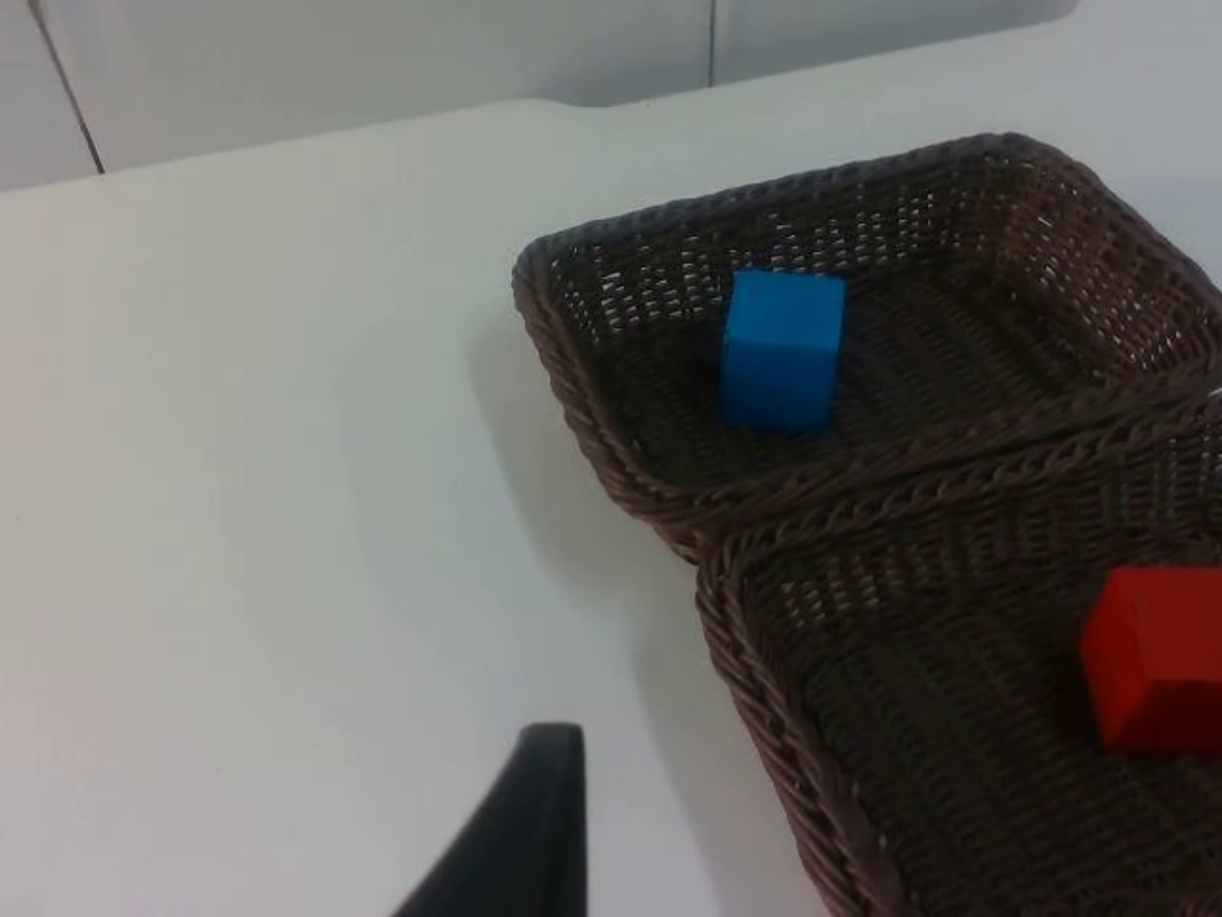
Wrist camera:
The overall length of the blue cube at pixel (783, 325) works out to 0.069 meters.
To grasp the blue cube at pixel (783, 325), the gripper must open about 0.048 meters.
